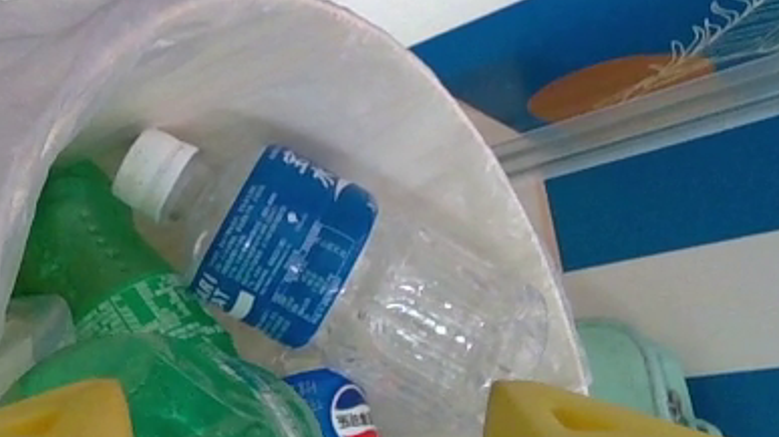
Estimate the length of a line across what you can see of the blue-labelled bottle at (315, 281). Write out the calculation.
True size ≈ 5.9 cm
Edges: (276, 337), (374, 199)
Size in pixels = √((374 − 276)² + (337 − 199)²) = 169 px
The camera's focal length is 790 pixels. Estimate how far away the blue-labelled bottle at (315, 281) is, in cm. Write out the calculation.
Distance = focal length × true size ÷ size in pixels = 790 × 5.9 ÷ 169 = 27.6 cm
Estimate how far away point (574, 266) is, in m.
0.78
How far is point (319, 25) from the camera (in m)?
0.25
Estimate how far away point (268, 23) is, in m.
0.23
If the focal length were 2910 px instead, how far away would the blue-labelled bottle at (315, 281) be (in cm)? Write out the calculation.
Distance = focal length × true size ÷ size in pixels = 2910 × 5.9 ÷ 169 = 101.6 cm
